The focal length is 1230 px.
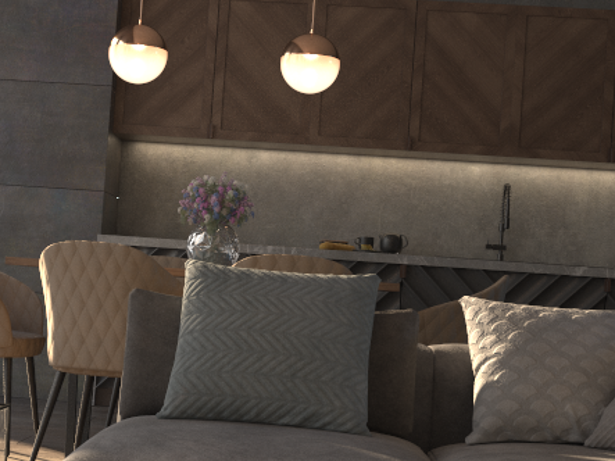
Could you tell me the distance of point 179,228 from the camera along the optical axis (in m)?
7.37

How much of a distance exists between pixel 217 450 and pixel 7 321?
2264 millimetres

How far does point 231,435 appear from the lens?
109 inches

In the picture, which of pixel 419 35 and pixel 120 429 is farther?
pixel 419 35

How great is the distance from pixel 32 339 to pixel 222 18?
2877 millimetres

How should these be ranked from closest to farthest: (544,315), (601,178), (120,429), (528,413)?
(120,429) < (528,413) < (544,315) < (601,178)

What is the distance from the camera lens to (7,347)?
468cm

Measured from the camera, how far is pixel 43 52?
693 centimetres

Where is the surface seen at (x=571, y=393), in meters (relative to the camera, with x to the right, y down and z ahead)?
(0.66, 0.41, 3.12)

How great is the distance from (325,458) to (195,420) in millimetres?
500

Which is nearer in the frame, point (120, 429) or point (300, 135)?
point (120, 429)

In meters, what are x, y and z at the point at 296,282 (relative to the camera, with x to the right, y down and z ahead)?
(-0.03, 0.14, 3.22)

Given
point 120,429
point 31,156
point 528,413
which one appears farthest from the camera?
point 31,156

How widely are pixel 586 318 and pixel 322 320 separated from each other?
2.38 feet

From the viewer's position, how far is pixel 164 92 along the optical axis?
706cm

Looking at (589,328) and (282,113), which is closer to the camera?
(589,328)

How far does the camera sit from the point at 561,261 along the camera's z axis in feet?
24.1

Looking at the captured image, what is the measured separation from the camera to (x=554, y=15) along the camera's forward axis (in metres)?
7.06

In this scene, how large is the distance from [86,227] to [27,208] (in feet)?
1.18

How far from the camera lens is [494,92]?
7047mm

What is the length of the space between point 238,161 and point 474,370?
426cm

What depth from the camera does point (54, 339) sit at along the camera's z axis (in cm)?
416

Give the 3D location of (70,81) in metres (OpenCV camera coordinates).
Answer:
(-1.35, -0.85, 6.92)
